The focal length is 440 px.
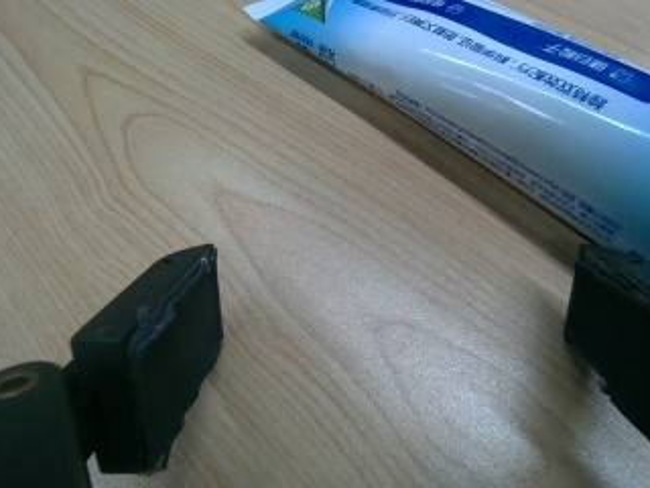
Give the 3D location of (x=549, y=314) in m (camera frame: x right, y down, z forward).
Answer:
(0.053, 0.017, 0.101)

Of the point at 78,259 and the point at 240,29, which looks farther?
the point at 240,29

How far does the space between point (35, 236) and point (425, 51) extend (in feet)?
0.37

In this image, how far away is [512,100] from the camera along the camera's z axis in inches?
3.96

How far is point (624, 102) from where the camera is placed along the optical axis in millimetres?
90

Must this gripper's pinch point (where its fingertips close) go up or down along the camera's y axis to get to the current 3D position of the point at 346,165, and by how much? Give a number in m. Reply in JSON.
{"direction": "up", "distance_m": 0.029}

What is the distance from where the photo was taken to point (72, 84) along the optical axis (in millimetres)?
150

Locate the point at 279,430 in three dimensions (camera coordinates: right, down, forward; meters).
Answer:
(-0.009, 0.039, 0.094)

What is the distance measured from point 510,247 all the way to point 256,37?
112 mm

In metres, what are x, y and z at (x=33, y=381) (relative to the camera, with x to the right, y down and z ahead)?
(-0.038, 0.018, 0.061)

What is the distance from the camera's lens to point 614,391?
0.236ft

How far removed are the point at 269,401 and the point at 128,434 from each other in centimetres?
3.7

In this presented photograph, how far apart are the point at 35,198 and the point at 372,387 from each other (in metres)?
0.11

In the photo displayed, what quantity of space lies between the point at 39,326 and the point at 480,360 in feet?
0.34

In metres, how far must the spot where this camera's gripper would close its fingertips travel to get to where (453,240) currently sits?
0.02

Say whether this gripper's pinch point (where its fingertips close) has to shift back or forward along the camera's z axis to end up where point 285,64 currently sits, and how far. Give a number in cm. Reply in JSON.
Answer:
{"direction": "forward", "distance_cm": 3.7}

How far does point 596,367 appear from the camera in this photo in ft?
0.25

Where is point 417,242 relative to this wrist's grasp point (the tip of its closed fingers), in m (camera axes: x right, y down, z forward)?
(0.007, -0.007, 0.001)

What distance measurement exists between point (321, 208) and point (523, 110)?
0.06m

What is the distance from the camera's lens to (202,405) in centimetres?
9.8

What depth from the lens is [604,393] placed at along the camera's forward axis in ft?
0.30

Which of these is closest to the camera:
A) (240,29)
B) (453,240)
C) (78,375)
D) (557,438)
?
(78,375)

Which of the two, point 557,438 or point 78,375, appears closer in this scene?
point 78,375

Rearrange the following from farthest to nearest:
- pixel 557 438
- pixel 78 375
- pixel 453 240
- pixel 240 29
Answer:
pixel 240 29
pixel 453 240
pixel 557 438
pixel 78 375

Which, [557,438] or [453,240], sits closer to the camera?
[557,438]

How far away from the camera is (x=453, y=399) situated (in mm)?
94

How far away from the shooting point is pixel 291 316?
4.17 inches
